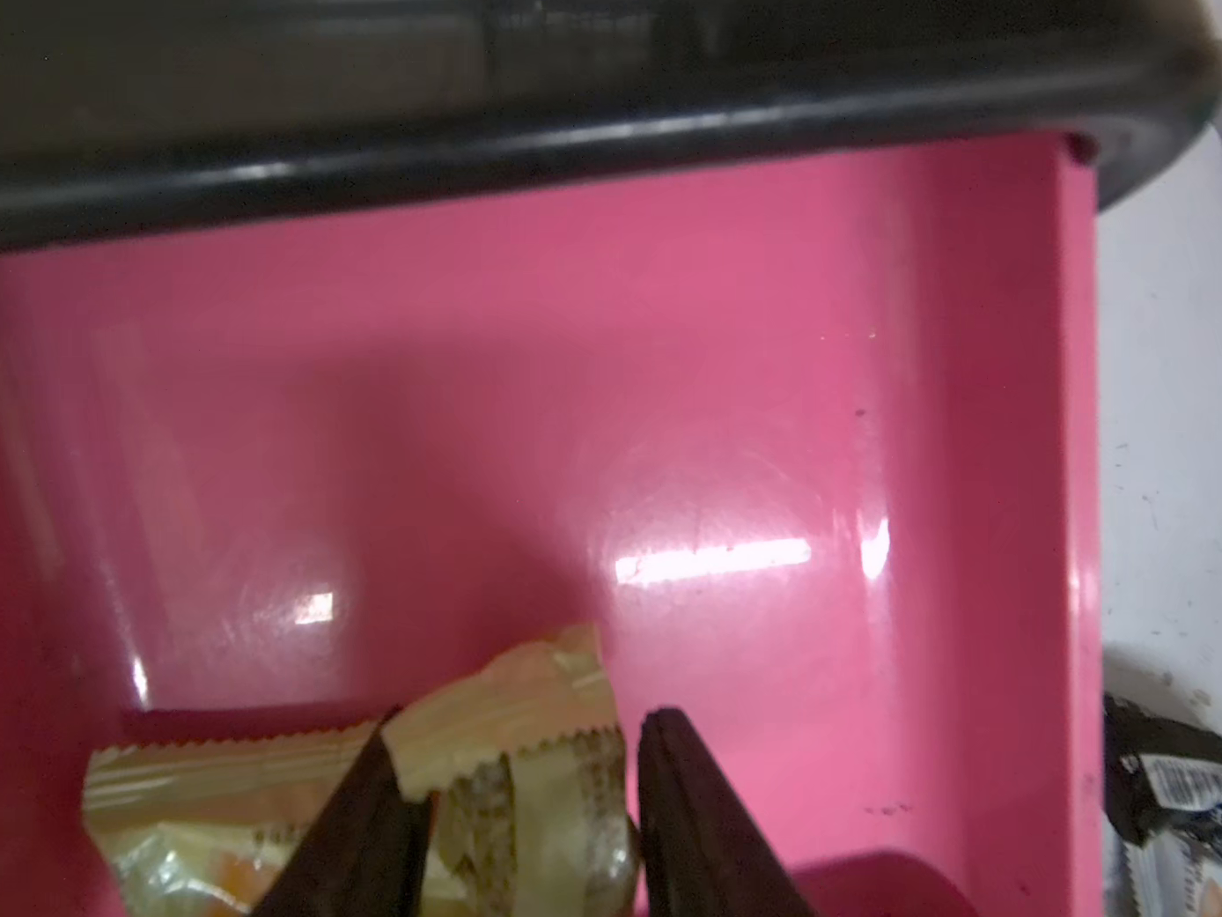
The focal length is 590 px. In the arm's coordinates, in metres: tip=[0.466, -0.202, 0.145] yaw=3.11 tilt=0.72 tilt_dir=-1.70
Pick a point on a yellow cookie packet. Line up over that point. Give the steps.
Yellow cookie packet: pixel (518, 694)
Spot straight below the gripper: (537, 735)
Error right in the image ≈ -0.004 m
Error up in the image ≈ 0.008 m
Image right, in the arm's axes = (cos(yaw), sin(yaw)) = (cos(3.11), sin(3.11)) = (-1.000, 0.032)
Image up, in the arm's axes = (-sin(yaw), cos(yaw)) = (-0.032, -1.000)
Move = error right × image right + error up × image up = -0.004 × (-1.000, 0.032) + 0.008 × (-0.032, -1.000) = (0.004, -0.008) m
Target = tip + move = (0.466, -0.202) + (0.004, -0.008) = (0.470, -0.210) m
Distance to move = √(0.004² + (-0.008)²) = 0.009 m
Lined up before moving (within 0.02 m)? 0.009 < 0.02, so yes
